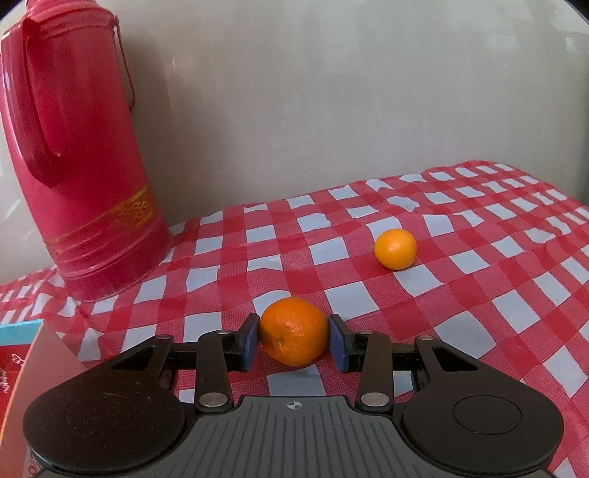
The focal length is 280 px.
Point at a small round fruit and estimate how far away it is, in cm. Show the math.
Pixel: (395, 248)
Opposite edges: (395, 229), (395, 270)
Apparent size = 270 − 229 = 41 px
Real size ≈ 3.1 cm
Distance from the camera = focal length × real size ÷ apparent size = 280 × 3.1 ÷ 41 = 21.2 cm
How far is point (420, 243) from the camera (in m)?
0.227
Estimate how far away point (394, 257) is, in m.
0.194
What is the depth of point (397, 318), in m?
0.166
